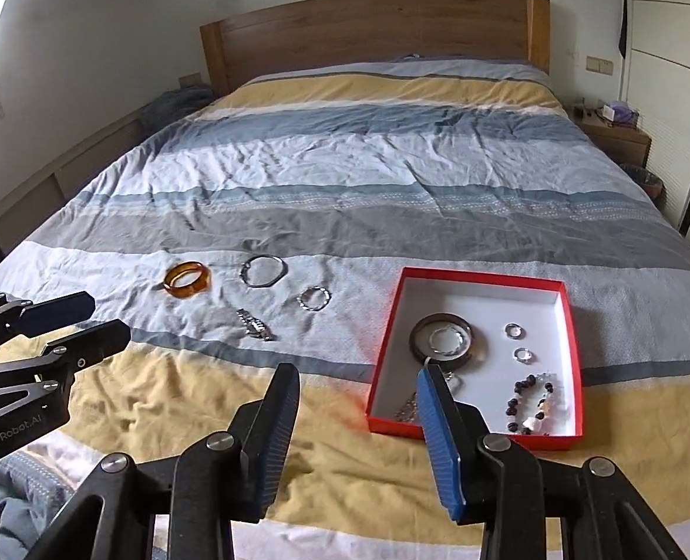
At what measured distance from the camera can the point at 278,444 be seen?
8.2 centimetres

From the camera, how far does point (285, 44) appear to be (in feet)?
5.25

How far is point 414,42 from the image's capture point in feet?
4.86

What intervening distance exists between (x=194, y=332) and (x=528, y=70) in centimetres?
161.9

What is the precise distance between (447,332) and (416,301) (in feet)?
0.20

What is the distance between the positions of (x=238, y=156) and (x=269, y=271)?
0.57m

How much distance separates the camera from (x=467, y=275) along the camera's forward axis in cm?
42.2

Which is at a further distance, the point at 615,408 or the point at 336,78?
the point at 336,78

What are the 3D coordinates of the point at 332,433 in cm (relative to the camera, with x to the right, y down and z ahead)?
(-1.3, 14.9, 32.8)

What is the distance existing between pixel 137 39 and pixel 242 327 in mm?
2205

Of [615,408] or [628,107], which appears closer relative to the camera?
[615,408]

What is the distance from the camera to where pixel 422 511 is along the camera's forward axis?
0.26m

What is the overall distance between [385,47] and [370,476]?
1.83m

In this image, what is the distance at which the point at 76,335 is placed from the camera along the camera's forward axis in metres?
0.14

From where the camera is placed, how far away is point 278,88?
1.41 meters

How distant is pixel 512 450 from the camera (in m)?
0.07

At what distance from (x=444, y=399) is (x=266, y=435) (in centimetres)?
5.4

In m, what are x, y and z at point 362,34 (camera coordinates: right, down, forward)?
(0.076, -1.226, 1.508)

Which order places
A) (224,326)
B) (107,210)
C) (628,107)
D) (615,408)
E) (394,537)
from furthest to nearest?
(628,107), (107,210), (224,326), (615,408), (394,537)

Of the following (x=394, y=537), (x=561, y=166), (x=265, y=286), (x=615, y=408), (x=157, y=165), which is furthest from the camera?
(x=157, y=165)

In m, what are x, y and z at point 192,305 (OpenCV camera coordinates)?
(-0.221, 0.037, 0.490)

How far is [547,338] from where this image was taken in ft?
1.22
